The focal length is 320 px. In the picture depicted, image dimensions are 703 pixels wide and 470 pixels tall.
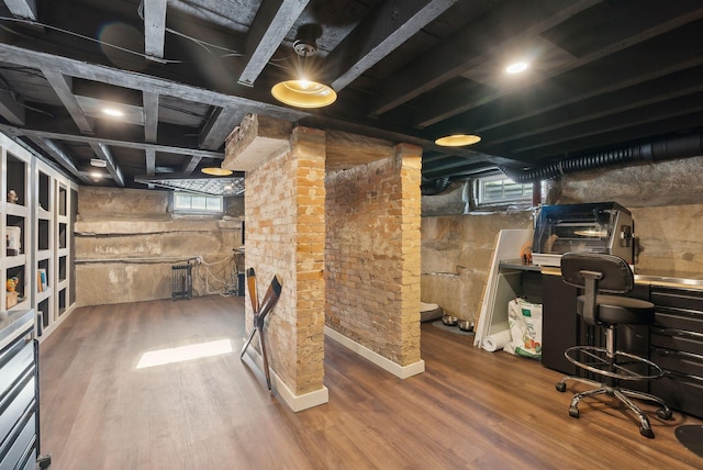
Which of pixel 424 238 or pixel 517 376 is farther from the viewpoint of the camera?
pixel 424 238

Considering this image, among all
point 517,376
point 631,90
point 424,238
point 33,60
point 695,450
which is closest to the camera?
point 33,60

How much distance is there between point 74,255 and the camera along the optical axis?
20.2ft

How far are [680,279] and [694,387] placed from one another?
0.81m

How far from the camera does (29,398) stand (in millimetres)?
1620

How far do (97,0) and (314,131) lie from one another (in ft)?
4.71

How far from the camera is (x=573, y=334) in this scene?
309 cm

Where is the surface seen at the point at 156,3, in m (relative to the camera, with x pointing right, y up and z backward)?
(-0.78, 0.92, -1.28)

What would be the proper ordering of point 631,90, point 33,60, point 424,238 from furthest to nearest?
point 424,238 → point 631,90 → point 33,60

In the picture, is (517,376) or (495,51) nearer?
(495,51)

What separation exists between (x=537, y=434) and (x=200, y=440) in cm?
231

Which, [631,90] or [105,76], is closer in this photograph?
[105,76]

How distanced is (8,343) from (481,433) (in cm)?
268

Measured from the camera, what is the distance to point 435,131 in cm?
310

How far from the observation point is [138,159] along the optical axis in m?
5.00

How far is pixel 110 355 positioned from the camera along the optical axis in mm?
3684

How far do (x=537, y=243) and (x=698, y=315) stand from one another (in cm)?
136

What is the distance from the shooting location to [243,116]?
2686 millimetres

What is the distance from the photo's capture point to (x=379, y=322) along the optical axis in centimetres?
337

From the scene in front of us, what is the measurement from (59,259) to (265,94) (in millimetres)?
5594

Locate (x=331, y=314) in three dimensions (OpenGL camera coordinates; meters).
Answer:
(-0.27, -1.06, -4.26)

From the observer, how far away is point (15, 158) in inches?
142

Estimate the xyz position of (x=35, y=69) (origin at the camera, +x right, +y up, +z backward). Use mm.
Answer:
(-2147, 1124, -2180)
